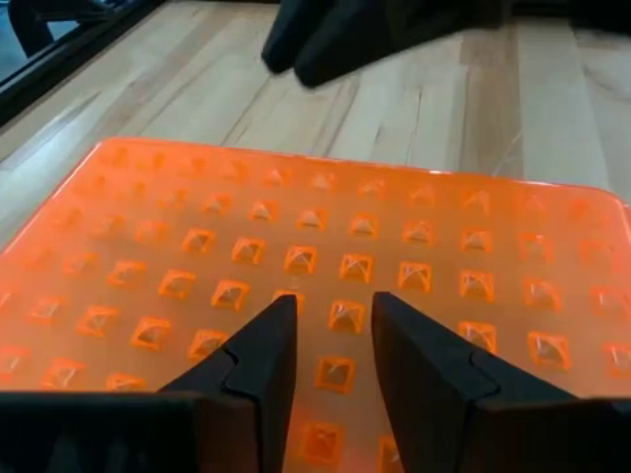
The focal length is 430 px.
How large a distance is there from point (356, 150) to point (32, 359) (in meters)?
0.207

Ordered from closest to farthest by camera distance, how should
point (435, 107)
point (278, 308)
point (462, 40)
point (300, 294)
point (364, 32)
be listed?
1. point (278, 308)
2. point (300, 294)
3. point (364, 32)
4. point (435, 107)
5. point (462, 40)

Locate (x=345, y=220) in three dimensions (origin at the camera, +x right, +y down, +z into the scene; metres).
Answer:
(0.009, -0.005, 0.138)

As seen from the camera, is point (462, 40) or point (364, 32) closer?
point (364, 32)

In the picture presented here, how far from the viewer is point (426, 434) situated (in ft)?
0.239

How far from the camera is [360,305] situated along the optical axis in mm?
117

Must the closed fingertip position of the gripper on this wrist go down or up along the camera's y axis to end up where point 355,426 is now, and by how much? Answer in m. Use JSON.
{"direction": "down", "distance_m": 0.023}

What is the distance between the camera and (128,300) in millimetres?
117

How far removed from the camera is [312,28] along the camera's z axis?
0.155 m

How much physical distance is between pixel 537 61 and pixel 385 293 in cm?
31.0

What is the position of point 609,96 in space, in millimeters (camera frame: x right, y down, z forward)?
(197, -94, 293)

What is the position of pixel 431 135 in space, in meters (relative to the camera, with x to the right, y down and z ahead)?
(0.073, -0.064, 0.273)

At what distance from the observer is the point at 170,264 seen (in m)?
0.125

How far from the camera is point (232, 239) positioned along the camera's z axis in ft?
0.432

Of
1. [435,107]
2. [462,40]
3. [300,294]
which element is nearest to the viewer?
[300,294]

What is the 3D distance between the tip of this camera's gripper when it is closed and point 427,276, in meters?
0.031

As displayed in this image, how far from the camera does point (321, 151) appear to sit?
267 mm

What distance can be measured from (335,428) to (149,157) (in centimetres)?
11.9

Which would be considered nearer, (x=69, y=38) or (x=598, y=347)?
(x=598, y=347)

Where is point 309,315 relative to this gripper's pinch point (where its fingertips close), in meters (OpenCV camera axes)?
(-0.007, 0.001, 0.005)

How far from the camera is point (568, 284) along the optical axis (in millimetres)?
121

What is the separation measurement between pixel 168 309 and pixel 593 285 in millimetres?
118

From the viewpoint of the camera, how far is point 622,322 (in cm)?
11.4

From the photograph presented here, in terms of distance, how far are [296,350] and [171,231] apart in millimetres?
62

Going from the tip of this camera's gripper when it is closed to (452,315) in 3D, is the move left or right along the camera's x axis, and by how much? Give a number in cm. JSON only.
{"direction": "right", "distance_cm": 3.1}

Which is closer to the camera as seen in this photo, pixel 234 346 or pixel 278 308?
pixel 234 346

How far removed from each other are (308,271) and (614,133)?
24.3 cm
